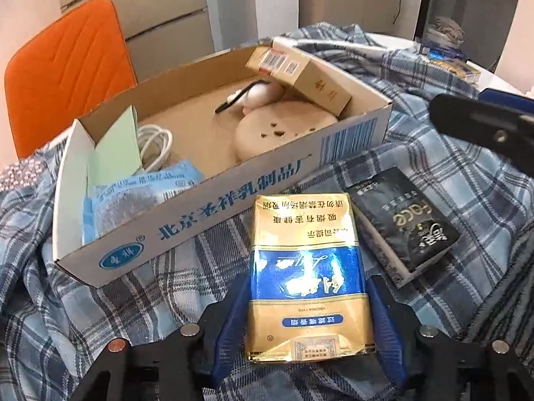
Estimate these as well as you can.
Sliding the green paper near [115, 158] over to the gold-and-blue packet would move it in the image in this vertical direction: down.
to get centred horizontally in the frame, the green paper near [115, 158] needs to go right.
To place the gold-and-blue packet at the green paper near [115, 158], the robot would have to move it horizontally to the left in the image.
The displacement taking the cardboard box near [289, 66] to the green paper near [115, 158], expressed in the camera's left/right, up/down and forward/back, is 132 mm left, 66 mm down and 14 mm back.
Pushing the cardboard box near [289, 66] to the gold-and-blue packet moves it, in depth from the camera, closer
